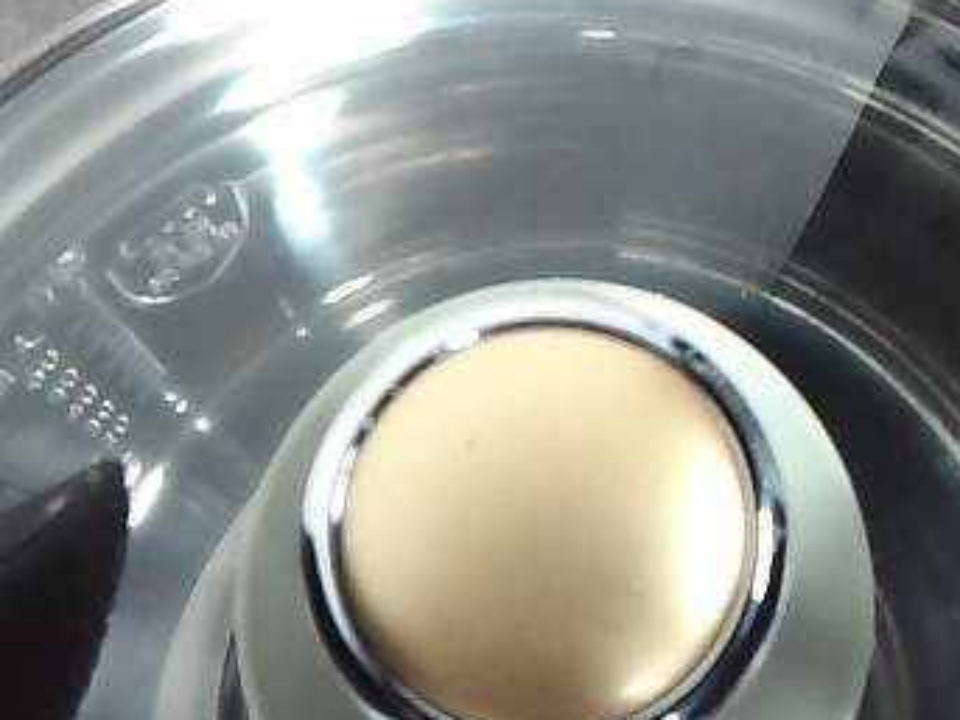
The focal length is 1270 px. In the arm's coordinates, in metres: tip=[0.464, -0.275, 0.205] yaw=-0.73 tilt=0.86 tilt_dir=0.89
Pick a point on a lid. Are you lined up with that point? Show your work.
Lid: at (765, 119)
Where the gripper would land, going straight down: (557, 497)
Offset right in the picture ≈ 0.034 m
Offset up in the picture ≈ 0.091 m
Picture right, in the arm's axes = (cos(yaw), sin(yaw)) = (cos(-0.73), sin(-0.73)) = (0.745, -0.667)
Picture up, in the arm's axes = (-sin(yaw), cos(yaw)) = (0.667, 0.745)
Move = offset right × picture right + offset up × picture up = 0.034 × (0.745, -0.667) + 0.091 × (0.667, 0.745) = (0.086, 0.045) m
Target = tip + move = (0.464, -0.275) + (0.086, 0.045) = (0.550, -0.230) m
Distance to move = √(0.086² + 0.045²) = 0.097 m
Lined up (within 0.02 m)? 0.097 ≥ 0.02, so no
